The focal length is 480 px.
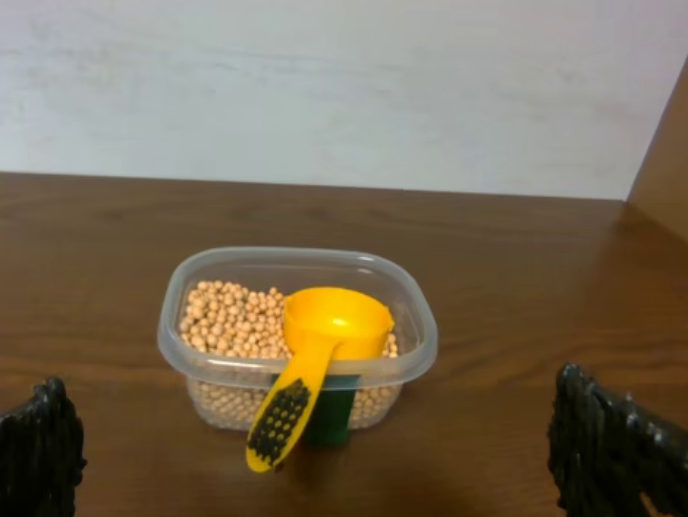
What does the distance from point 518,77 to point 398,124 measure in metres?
0.159

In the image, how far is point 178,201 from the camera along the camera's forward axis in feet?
1.756

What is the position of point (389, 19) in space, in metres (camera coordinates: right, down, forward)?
(0.051, -0.271, 0.545)

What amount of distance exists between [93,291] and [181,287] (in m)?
0.141

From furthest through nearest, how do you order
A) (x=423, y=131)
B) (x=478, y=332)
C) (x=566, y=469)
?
1. (x=423, y=131)
2. (x=478, y=332)
3. (x=566, y=469)

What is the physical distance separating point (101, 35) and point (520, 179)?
1.832ft

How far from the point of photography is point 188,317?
275mm

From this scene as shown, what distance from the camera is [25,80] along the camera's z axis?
49.6cm

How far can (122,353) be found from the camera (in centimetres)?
32.4

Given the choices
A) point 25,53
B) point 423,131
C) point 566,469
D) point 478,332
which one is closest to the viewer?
point 566,469

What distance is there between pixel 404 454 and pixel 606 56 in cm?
57.7

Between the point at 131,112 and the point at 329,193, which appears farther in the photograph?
the point at 329,193

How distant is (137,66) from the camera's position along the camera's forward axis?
1.681 feet

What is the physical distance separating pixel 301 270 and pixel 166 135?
1.083ft

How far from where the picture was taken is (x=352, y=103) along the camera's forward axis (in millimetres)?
584

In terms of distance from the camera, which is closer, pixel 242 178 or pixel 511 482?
pixel 511 482

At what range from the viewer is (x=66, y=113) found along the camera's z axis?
522mm

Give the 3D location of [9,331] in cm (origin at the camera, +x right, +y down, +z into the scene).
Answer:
(-24.3, 5.3, 32.5)

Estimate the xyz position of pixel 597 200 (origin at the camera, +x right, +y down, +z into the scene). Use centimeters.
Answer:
(36.8, -8.5, 72.3)

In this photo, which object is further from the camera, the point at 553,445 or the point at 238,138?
the point at 238,138

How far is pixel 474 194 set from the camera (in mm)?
675

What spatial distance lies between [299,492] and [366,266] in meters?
0.150

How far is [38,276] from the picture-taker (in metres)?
0.383
